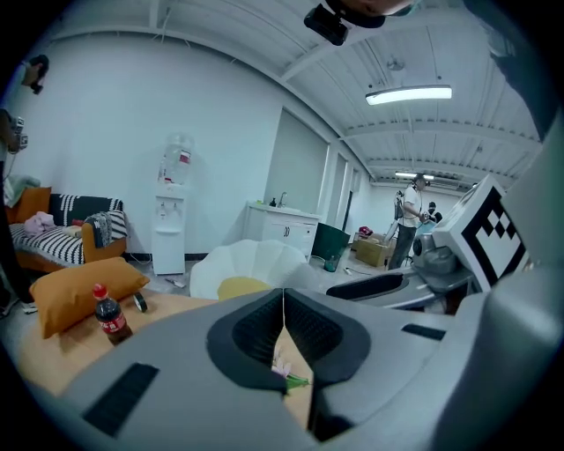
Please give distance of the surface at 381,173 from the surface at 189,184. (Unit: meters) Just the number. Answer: 5.376
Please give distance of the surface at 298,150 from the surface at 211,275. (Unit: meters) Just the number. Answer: 2.264
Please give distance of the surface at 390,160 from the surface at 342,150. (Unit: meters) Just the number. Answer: 1.653
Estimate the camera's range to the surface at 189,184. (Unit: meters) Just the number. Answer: 1.214
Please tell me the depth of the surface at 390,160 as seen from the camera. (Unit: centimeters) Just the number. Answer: 300.1
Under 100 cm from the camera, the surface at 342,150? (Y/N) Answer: N
